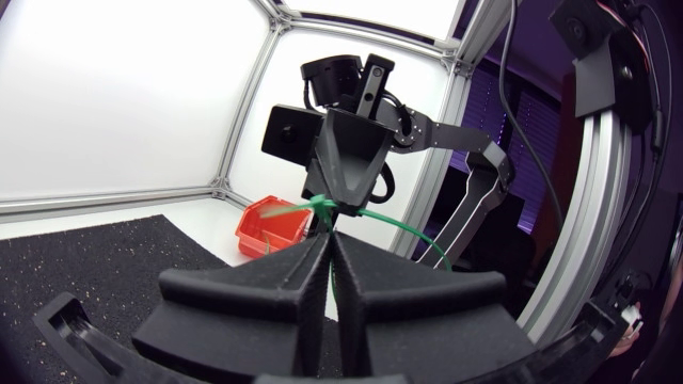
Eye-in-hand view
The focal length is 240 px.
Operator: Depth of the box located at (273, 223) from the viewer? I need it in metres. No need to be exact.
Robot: Roughly 0.74 m.
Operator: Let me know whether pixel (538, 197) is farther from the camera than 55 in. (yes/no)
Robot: Yes.
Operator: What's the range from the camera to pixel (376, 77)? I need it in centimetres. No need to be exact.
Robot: Roughly 16 cm.
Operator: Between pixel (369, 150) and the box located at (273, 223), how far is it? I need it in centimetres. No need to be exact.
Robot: Roughly 64 cm.
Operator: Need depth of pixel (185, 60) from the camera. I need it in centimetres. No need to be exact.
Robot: Roughly 56 cm.
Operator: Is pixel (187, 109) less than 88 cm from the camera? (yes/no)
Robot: Yes.
